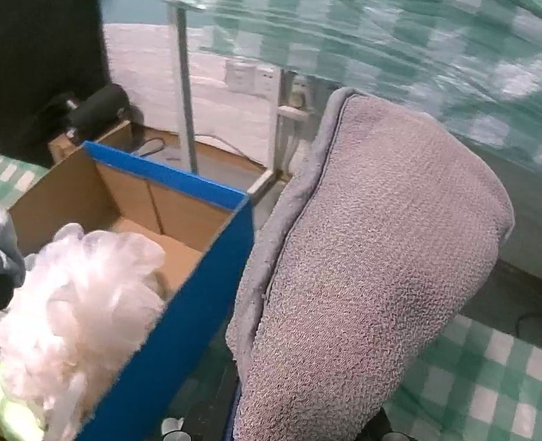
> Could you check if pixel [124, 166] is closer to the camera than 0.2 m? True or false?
false
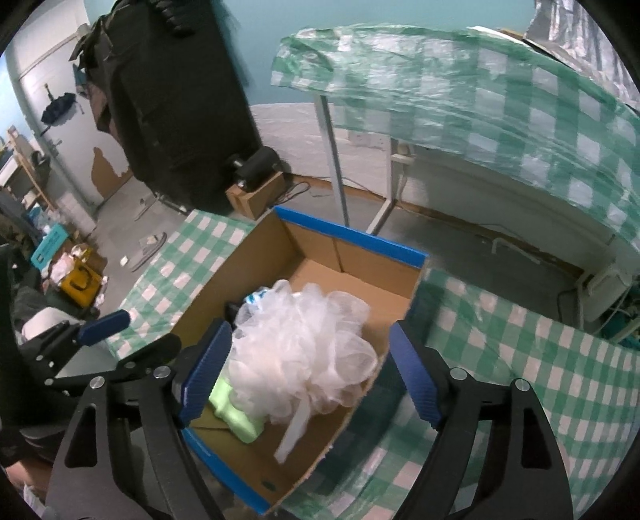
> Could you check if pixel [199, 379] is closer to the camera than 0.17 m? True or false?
true
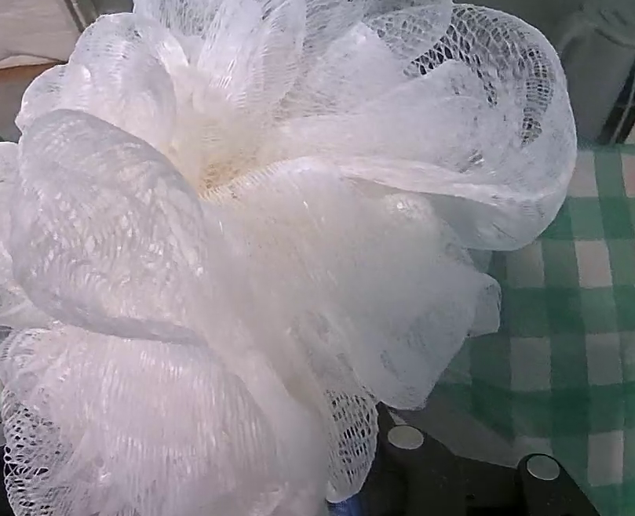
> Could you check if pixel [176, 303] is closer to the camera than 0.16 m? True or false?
true
